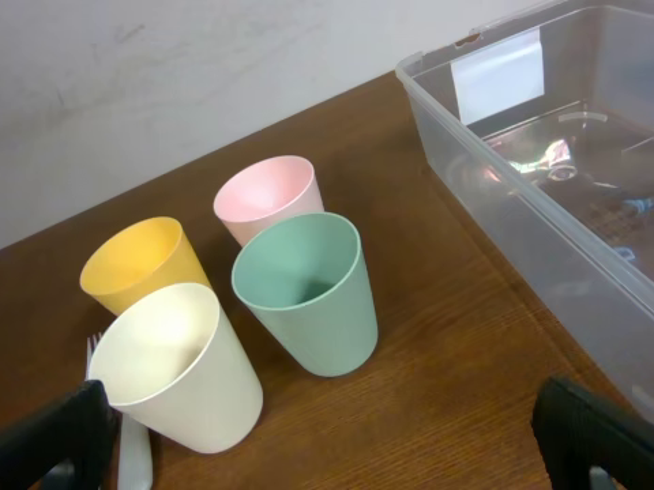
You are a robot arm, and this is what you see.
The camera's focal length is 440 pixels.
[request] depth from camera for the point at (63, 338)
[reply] About 40.9cm
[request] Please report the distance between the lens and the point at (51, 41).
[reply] About 48.8cm
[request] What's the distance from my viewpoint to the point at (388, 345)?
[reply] About 28.6cm
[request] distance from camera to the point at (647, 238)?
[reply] About 28.0cm
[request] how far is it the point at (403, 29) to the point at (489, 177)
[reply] About 41.1cm
